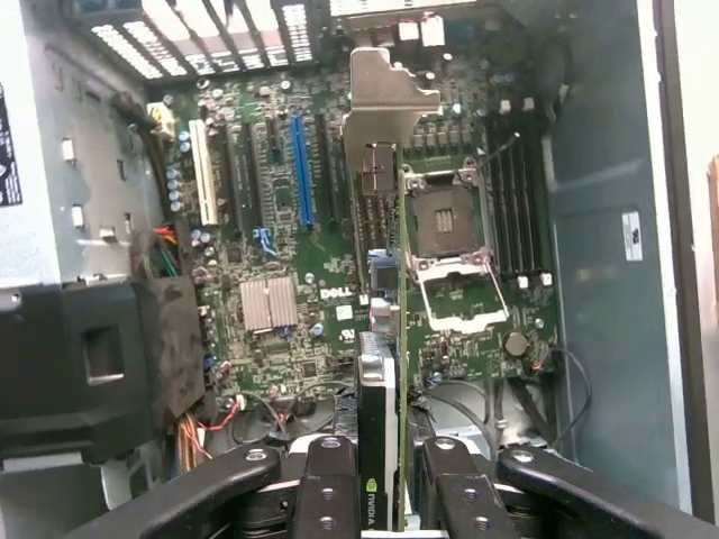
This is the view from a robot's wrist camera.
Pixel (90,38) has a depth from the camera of 28.6 centimeters.
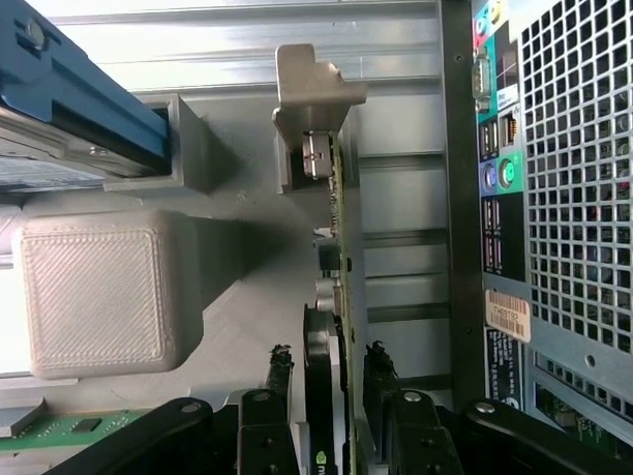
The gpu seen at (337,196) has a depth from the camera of 13.3 centimeters.
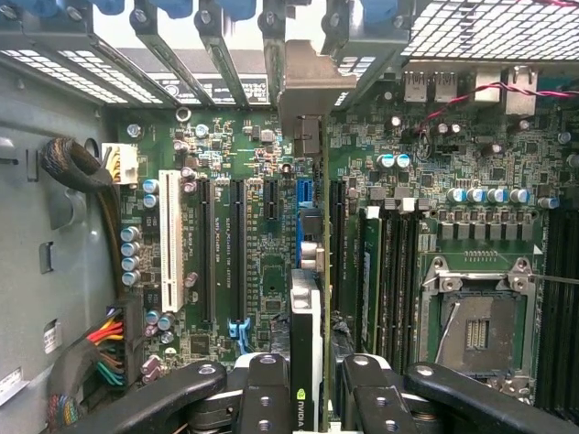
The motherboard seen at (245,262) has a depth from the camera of 22.8 centimeters.
